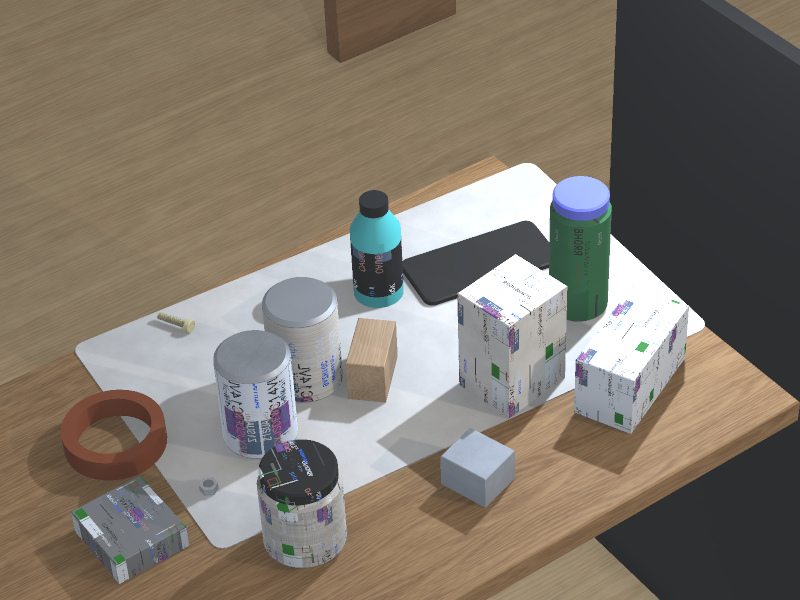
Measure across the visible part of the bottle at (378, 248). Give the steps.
Actual size ≈ 5.2 cm
Edges: (351, 250), (401, 247)
Size in the image = √((401 - 351)² + (250 - 247)²) = 50 px
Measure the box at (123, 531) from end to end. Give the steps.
Actual size ≈ 8.1 cm
Edges: (91, 550), (168, 507)
Size in the image = √((168 - 91)² + (550 - 507)²) = 88 px
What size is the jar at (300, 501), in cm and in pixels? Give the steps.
Actual size ≈ 11.8 cm
Edges: (296, 440), (306, 567)
Size in the image = √((306 - 296)² + (567 - 440)²) = 127 px
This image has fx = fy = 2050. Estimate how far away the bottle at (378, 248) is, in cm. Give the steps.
Depth = focal length · actual size / size in the image = 2050 · 5.2 / 50 = 213.2 cm
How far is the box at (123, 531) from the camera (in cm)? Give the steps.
Depth = focal length · actual size / size in the image = 2050 · 8.1 / 88 = 188.7 cm
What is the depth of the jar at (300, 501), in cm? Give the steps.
Depth = focal length · actual size / size in the image = 2050 · 11.8 / 127 = 190.5 cm
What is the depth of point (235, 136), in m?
3.714
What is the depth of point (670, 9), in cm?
227.0
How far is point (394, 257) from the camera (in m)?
2.123
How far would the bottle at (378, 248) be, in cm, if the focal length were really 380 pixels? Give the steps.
Depth = focal length · actual size / size in the image = 380 · 5.2 / 50 = 39.5 cm
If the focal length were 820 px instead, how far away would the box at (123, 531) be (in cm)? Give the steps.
Depth = focal length · actual size / size in the image = 820 · 8.1 / 88 = 75.5 cm
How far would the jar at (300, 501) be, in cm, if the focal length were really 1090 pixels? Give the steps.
Depth = focal length · actual size / size in the image = 1090 · 11.8 / 127 = 101.3 cm
